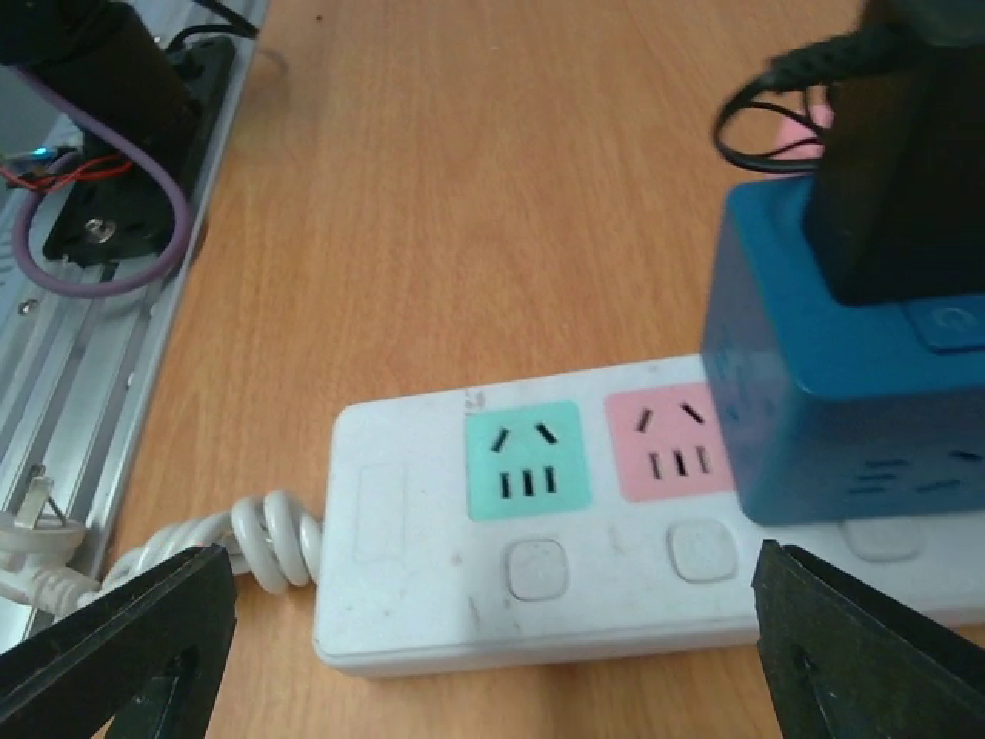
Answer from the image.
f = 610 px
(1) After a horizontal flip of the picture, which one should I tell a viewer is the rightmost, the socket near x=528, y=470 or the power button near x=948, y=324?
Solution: The socket
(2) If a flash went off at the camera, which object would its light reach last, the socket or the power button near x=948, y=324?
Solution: The socket
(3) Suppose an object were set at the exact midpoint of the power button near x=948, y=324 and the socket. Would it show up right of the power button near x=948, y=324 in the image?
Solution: No
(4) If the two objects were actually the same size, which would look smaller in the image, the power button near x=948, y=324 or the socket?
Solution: The socket
